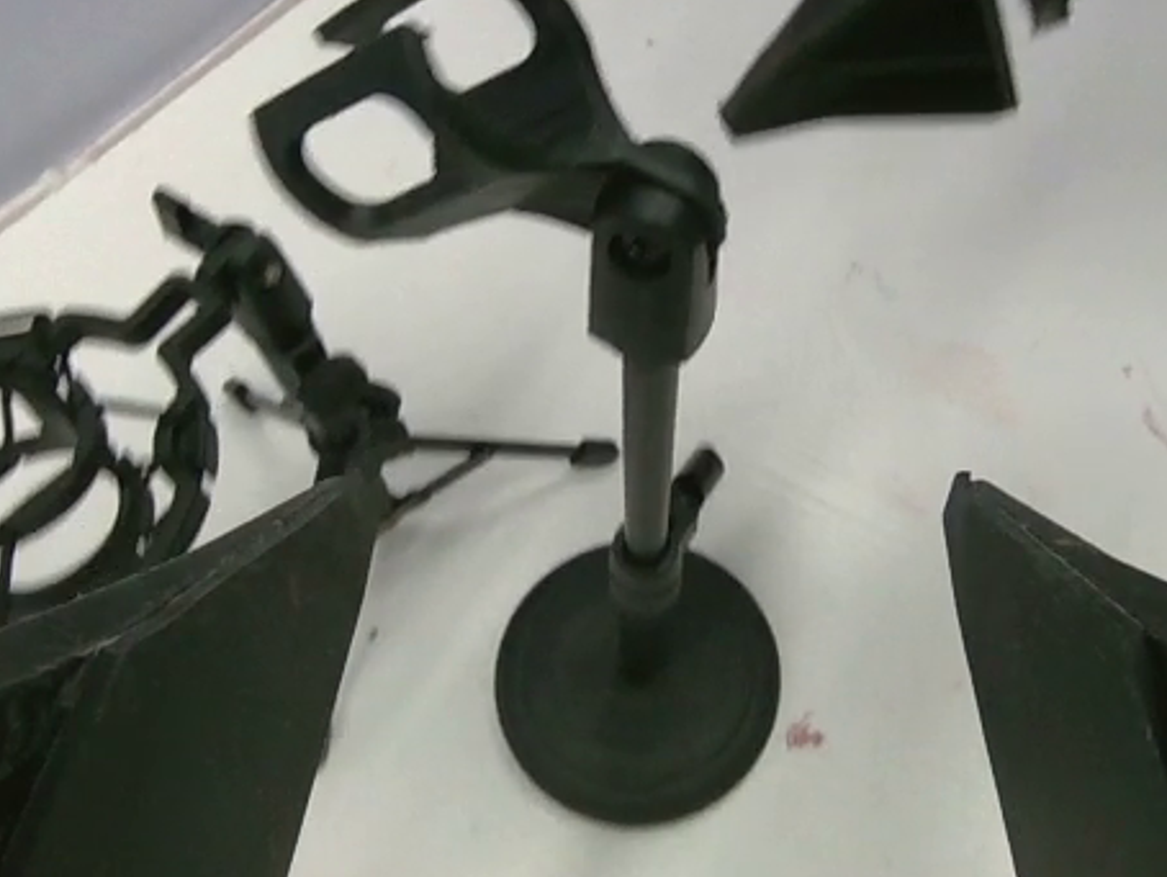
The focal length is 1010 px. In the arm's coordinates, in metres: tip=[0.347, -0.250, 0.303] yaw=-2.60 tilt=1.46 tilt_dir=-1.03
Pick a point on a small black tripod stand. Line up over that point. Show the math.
Small black tripod stand: at (638, 662)
Spot straight below the gripper: (658, 832)
Gap right in the image ≈ -0.010 m
Gap up in the image ≈ 0.056 m
Image right, in the arm's axes = (cos(yaw), sin(yaw)) = (cos(-2.60), sin(-2.60)) = (-0.857, -0.516)
Image up, in the arm's axes = (-sin(yaw), cos(yaw)) = (0.516, -0.857)
Move = gap right * image right + gap up * image up = -0.010 * (-0.857, -0.516) + 0.056 * (0.516, -0.857) = (0.037, -0.043) m
Target = tip + move = (0.347, -0.250) + (0.037, -0.043) = (0.384, -0.293) m
Length of the move = sqrt(0.037^2 + (-0.043)^2) = 0.057 m
Lined up before the move (within 0.02 m)? 0.057 >= 0.02, so no
